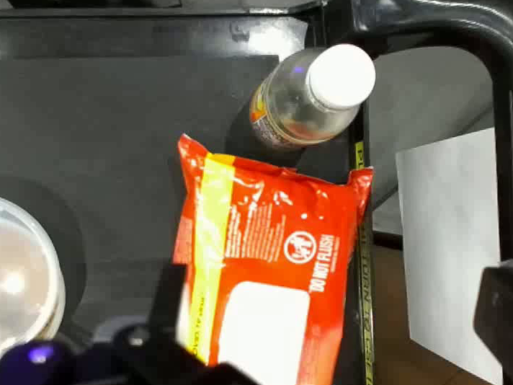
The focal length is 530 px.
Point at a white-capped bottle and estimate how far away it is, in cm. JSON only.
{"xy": [313, 92], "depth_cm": 29.9}
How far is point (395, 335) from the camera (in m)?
0.65
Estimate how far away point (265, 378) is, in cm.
37.7
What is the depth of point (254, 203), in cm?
38.0
